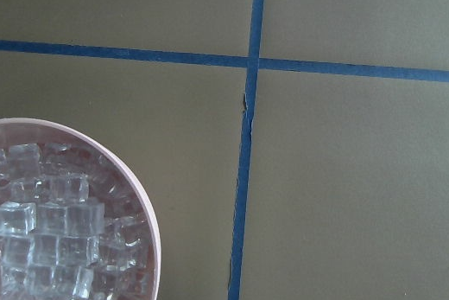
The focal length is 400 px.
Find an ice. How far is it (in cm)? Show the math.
Pixel: (15, 219)
Edge pixels: (14, 203), (16, 234)
Apparent span = √((16 - 14)² + (234 - 203)²) = 31 px
Actual span ≈ 2.5 cm
Distance = focal length · actual span / apparent span = 400 · 2.5 / 31 = 32.3 cm
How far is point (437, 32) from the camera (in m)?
0.363
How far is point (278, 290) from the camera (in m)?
0.363
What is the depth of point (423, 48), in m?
0.364
